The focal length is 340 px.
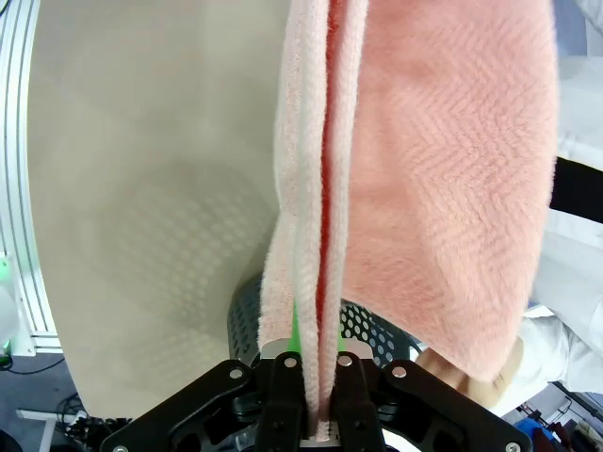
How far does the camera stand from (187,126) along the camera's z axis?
0.44 metres

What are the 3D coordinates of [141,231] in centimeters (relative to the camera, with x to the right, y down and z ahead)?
(-23.7, -0.1, 46.3)

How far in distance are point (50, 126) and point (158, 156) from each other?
17.5cm

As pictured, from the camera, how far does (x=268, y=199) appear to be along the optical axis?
1.690 feet

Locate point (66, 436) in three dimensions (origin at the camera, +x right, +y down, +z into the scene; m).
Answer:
(-1.298, 1.124, 1.292)

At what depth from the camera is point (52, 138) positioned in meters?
0.38

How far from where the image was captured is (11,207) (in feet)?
1.59

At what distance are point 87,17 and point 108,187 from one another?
0.26 m

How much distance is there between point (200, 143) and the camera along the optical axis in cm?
45.6

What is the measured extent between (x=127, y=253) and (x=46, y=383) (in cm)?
158.8

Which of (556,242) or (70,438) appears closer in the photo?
(556,242)

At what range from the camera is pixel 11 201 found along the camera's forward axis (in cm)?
48.1

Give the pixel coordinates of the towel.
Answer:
[444, 179]

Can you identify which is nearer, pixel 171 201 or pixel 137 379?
pixel 171 201

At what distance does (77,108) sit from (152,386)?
19.21 inches

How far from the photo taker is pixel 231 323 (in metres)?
0.51

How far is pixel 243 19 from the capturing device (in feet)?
1.37

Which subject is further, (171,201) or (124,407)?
(124,407)
